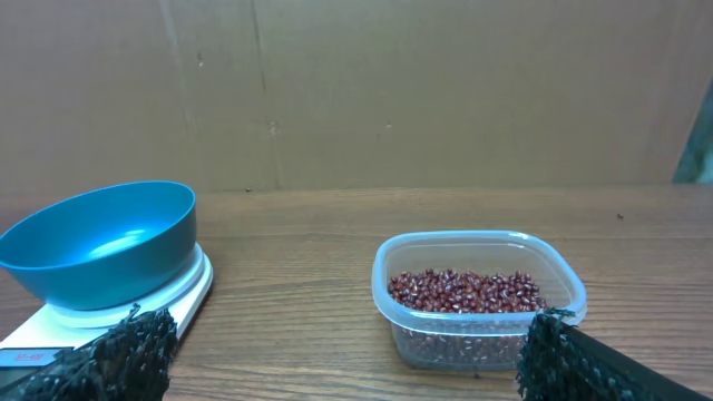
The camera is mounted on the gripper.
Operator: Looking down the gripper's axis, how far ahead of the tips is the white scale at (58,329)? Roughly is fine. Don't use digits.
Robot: one hundred seventy-six millimetres
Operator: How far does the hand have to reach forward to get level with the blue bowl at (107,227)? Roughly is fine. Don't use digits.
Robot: two hundred ninety-one millimetres
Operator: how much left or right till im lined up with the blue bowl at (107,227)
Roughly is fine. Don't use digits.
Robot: left by two hundred eighty-eight millimetres
